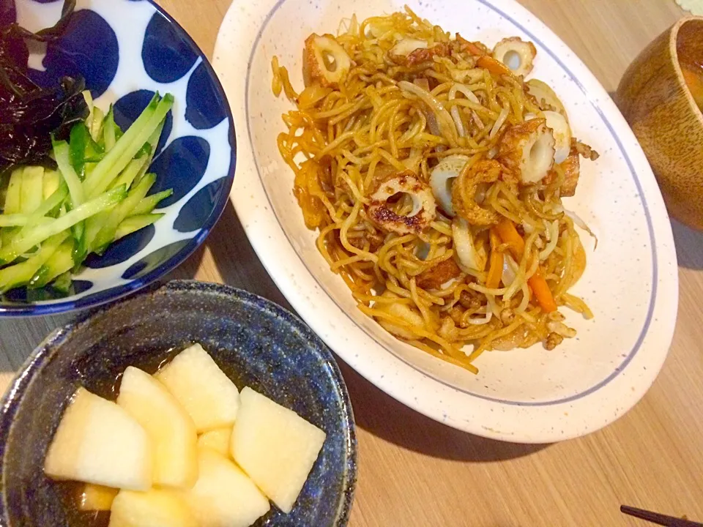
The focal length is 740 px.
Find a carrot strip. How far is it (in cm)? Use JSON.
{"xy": [518, 253], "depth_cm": 32.9}
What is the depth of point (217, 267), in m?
0.316
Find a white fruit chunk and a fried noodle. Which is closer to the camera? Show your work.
White fruit chunk: pixel (274, 446), depth ~ 27.2 cm
Fried noodle: pixel (436, 186), depth ~ 31.9 cm
Comparison: 27.2 < 31.9
Closer to the camera: white fruit chunk
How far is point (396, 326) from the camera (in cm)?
31.0
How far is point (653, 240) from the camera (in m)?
0.354
